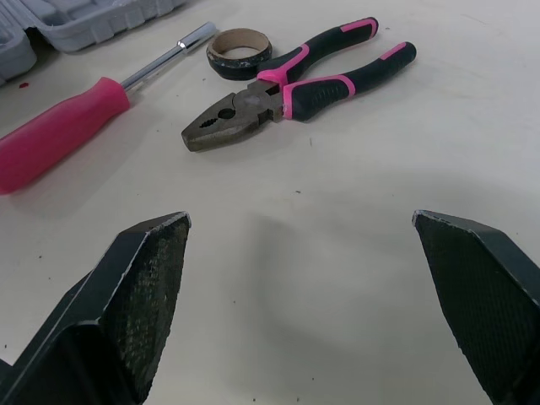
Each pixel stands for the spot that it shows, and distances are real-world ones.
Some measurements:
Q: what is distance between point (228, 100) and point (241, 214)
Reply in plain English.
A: Roughly 0.070 m.
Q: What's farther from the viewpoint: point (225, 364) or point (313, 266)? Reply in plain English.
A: Point (313, 266) is the farther one.
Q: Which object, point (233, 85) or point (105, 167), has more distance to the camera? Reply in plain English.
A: It's point (233, 85).
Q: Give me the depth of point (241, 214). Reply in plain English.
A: About 0.153 m from the camera.
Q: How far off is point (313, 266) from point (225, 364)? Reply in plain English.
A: Around 0.050 m, point to point.
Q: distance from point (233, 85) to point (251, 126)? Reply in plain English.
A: Straight line: 0.049 m.
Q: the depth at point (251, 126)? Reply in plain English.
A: Maybe 0.175 m.
